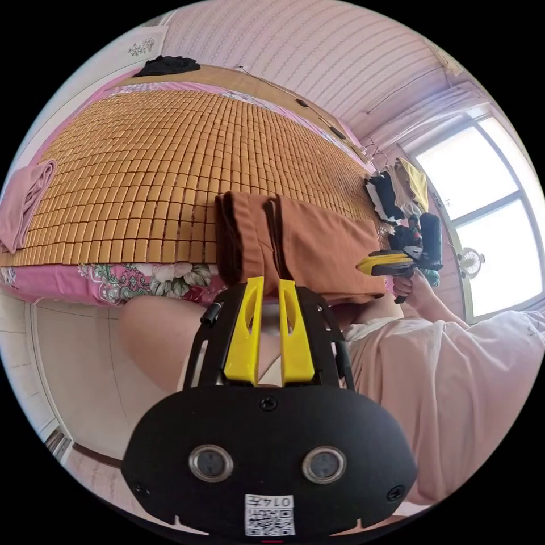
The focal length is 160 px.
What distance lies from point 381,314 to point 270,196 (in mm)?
546

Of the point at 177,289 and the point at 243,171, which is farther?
the point at 243,171

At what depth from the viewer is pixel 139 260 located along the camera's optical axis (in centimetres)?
21.7

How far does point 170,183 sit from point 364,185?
1.05m

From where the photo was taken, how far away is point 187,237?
0.27 meters

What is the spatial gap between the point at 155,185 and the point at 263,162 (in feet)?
1.08

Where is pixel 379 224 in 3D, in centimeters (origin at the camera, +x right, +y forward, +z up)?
(58.4, 75.3, 30.1)

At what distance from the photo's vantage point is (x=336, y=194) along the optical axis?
594mm

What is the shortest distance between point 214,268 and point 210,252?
3.1 cm

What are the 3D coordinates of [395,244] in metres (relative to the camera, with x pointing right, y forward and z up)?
(0.679, 0.736, 0.188)

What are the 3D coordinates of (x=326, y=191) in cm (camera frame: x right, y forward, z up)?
(20.1, 55.8, 34.5)

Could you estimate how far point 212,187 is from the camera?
31.9 centimetres

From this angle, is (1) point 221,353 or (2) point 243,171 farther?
(2) point 243,171

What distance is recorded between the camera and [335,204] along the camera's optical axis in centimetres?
56.5

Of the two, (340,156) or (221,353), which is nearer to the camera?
(221,353)

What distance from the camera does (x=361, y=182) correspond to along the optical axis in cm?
81.6

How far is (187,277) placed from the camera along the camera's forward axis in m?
0.27

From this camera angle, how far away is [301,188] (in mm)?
484

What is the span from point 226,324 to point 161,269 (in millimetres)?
245

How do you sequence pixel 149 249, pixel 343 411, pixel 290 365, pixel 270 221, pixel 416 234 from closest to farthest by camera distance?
pixel 343 411 < pixel 290 365 < pixel 149 249 < pixel 270 221 < pixel 416 234

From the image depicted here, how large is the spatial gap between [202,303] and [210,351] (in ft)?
0.86

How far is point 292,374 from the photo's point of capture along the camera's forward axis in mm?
60

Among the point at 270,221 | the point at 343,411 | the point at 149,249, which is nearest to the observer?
the point at 343,411
